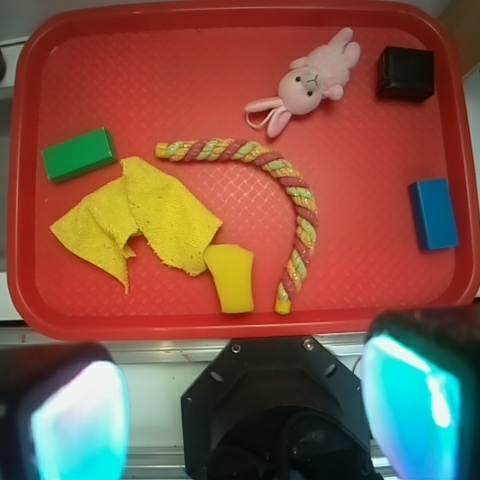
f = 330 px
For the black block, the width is 5.0 cm.
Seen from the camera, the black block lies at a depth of 27.6 cm.
